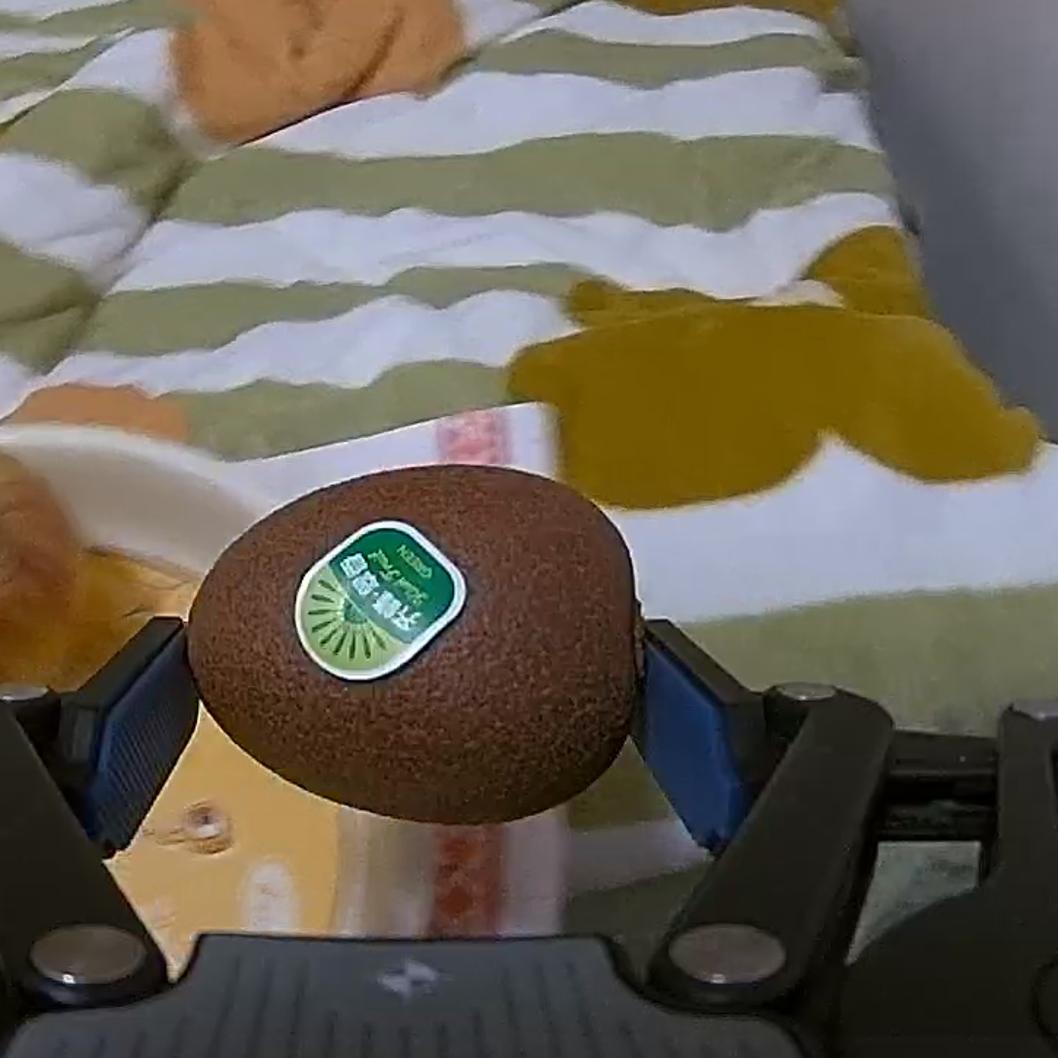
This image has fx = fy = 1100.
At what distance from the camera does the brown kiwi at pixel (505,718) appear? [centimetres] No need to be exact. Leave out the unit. 12
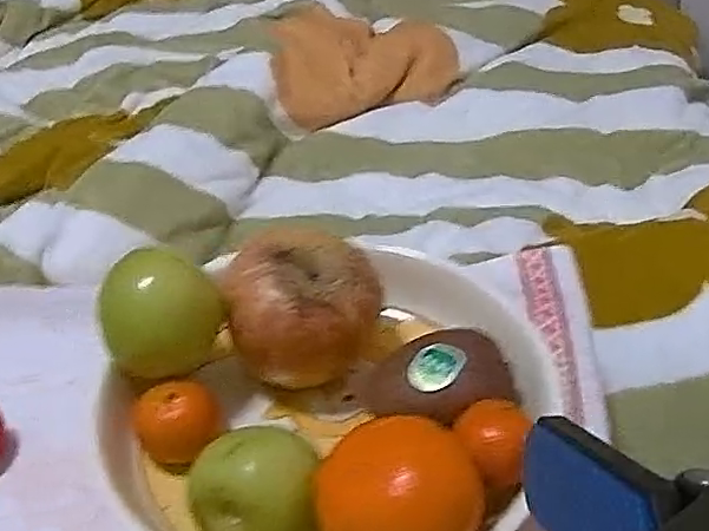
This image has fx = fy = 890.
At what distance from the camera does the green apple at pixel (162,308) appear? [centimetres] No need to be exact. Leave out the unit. 36
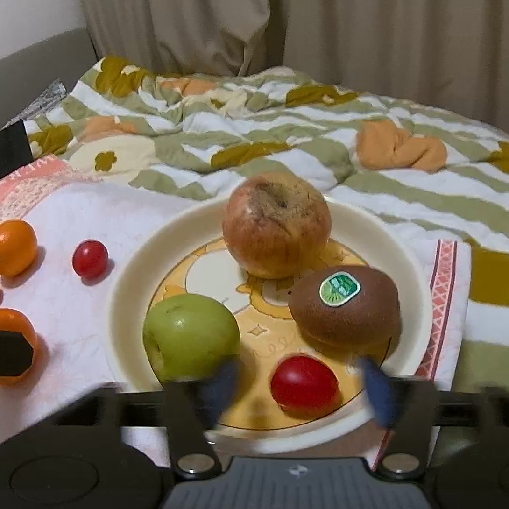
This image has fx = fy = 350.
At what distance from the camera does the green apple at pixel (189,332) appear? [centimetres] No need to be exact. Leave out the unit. 16
